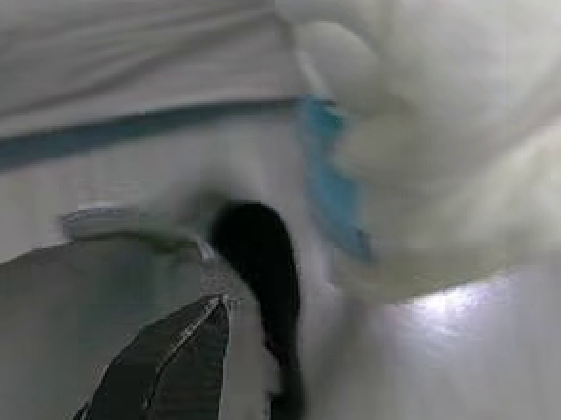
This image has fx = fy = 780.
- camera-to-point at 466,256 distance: 245 mm.
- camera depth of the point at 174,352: 96 mm.
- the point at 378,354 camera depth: 610 mm.
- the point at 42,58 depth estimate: 376 mm.
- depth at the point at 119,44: 374 mm.
